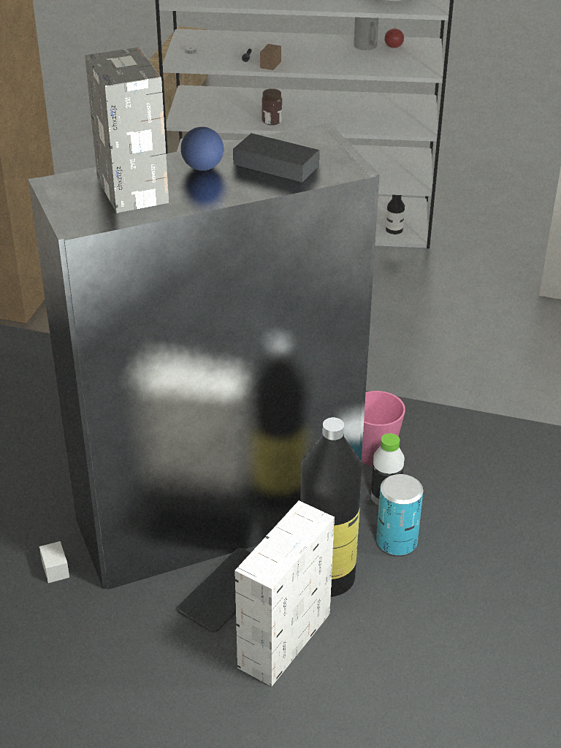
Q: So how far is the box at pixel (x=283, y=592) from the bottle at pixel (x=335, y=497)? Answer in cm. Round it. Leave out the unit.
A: 17
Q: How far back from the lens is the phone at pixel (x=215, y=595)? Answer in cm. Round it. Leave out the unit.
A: 184
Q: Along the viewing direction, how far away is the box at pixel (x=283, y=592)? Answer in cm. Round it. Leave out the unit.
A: 163
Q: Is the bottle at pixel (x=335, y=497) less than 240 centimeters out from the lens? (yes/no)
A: Yes.
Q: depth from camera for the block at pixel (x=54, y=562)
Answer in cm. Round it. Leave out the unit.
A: 186
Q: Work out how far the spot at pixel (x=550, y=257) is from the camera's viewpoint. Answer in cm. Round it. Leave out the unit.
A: 359
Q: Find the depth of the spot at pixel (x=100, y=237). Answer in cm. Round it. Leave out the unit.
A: 148
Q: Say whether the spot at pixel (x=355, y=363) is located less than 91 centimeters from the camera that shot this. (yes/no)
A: No.
